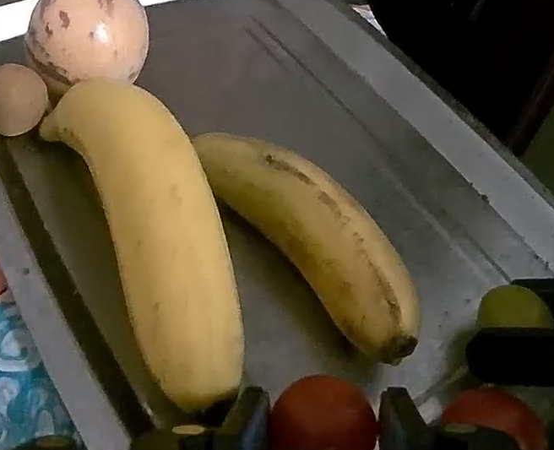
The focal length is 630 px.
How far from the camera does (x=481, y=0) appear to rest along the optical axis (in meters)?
0.981

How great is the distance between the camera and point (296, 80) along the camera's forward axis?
288 mm

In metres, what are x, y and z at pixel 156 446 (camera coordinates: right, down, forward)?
(-0.019, 0.035, 0.093)

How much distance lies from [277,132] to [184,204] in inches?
3.78

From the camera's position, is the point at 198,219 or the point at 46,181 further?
the point at 46,181

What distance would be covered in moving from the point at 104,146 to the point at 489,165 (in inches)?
6.41

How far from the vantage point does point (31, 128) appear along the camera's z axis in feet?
0.744

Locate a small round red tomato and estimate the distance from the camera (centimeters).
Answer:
(322, 429), 14.2 centimeters

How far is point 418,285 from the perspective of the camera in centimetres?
22.1

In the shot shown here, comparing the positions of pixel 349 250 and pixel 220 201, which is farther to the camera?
pixel 220 201

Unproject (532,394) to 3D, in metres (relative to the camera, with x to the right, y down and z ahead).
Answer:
(0.088, 0.058, 0.198)

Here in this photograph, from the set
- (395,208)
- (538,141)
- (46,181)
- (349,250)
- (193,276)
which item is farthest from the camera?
(538,141)

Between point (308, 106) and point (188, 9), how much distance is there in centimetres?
9.2

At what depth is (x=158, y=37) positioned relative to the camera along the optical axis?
0.948 feet

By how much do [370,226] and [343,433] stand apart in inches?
2.86

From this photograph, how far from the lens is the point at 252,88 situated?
27.7cm

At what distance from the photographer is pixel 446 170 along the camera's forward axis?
0.266 m

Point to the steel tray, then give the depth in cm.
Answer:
[430,138], 27.6 cm

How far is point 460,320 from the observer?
214 millimetres
